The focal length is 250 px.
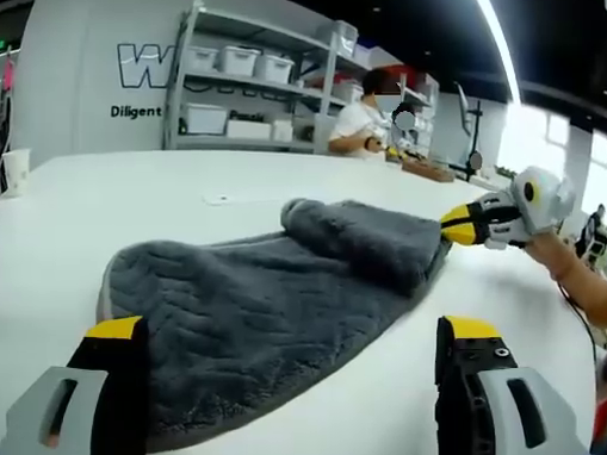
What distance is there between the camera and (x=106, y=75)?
145.7 centimetres

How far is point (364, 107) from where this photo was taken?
4.796 ft

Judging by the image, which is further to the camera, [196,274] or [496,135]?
[496,135]

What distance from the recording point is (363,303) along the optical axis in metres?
0.20

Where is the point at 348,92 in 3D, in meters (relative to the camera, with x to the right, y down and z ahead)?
(0.581, -1.664, 2.781)

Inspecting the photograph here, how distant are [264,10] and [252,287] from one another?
10.373 feet

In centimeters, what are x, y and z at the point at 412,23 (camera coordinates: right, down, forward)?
(158.1, -280.6, 241.9)

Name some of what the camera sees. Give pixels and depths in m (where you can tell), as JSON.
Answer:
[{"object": "thick roll", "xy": [364, 241], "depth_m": 0.234}, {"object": "white table", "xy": [60, 211]}]

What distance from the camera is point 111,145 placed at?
179.2 cm

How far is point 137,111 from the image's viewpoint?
72.41 inches

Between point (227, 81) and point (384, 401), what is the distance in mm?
2790

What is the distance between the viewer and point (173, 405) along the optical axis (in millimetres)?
88

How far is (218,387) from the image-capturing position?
0.10 m

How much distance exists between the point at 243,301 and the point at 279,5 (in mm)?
3329

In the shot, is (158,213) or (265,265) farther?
(158,213)

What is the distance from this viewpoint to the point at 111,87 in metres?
1.55

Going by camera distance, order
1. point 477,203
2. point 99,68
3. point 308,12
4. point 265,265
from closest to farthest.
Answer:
point 265,265, point 477,203, point 99,68, point 308,12

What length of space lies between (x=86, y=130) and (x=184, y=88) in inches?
42.25
